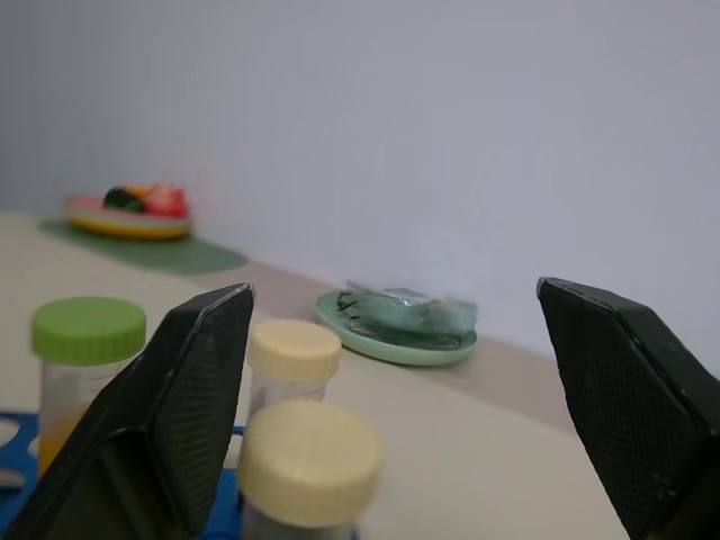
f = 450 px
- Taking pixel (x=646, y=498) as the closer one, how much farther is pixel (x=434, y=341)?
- 39.9 cm.
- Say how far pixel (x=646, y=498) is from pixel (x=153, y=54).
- 92.1 cm.
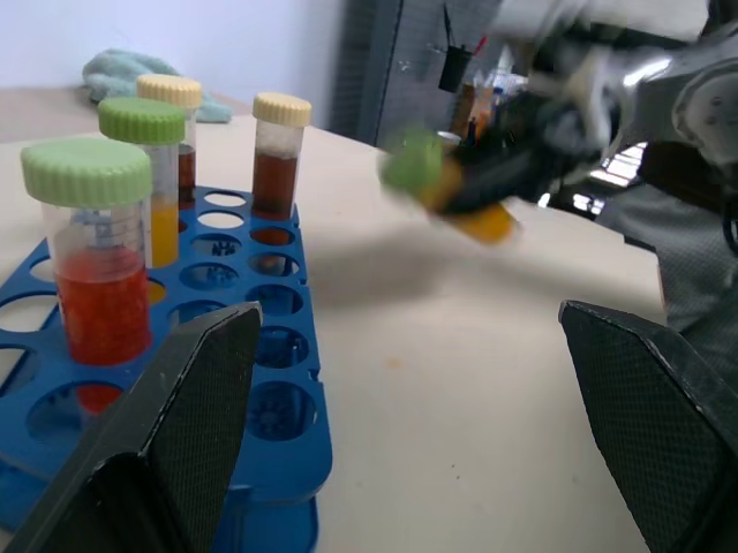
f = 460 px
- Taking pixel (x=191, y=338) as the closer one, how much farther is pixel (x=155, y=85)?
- 16.6 cm.
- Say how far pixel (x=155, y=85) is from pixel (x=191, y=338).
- 21.8 cm.
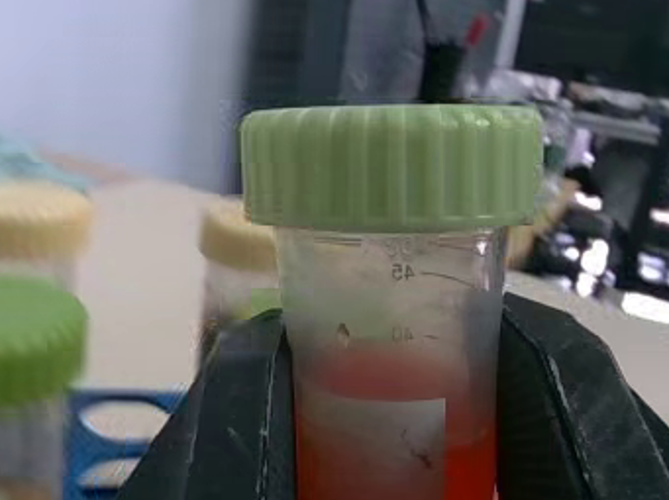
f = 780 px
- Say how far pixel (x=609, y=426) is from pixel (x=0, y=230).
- 15.7 cm.
